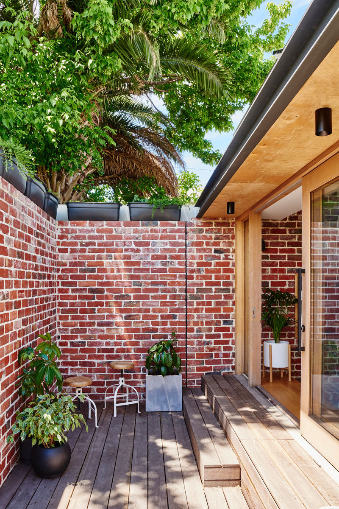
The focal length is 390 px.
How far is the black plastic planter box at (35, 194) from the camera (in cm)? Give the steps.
Opposite edges: (36, 175), (36, 204)
Real size ≈ 27.5 cm
Size in the image = 204 − 175 = 29 px
Depth = focal length × real size / size in the image = 390 × 27.5 / 29 = 369.8 cm
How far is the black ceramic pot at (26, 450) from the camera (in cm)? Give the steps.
Opposite edges: (27, 438), (25, 464)
Real size ≈ 20.9 cm
Size in the image = √((27 − 25)² + (464 − 438)²) = 26 px
Depth = focal length × real size / size in the image = 390 × 20.9 / 26 = 313.5 cm
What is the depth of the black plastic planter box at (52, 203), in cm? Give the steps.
Opposite edges: (47, 191), (55, 219)
Real size ≈ 33.1 cm
Size in the image = √((55 − 47)² + (219 − 191)²) = 29 px
Depth = focal length × real size / size in the image = 390 × 33.1 / 29 = 445.1 cm
